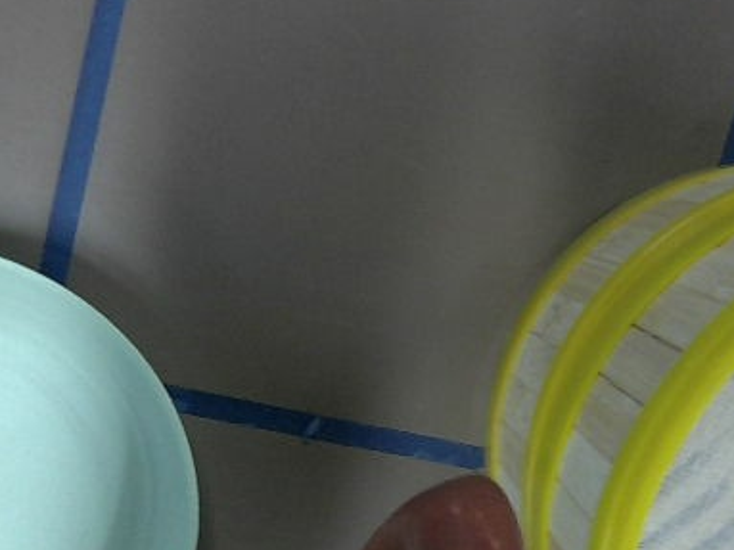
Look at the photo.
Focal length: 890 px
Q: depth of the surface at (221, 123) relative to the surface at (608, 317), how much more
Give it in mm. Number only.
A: 43
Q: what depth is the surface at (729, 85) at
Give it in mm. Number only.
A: 353
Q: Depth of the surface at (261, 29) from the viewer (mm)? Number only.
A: 329
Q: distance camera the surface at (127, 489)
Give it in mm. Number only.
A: 333
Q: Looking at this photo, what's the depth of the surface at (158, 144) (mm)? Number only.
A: 330
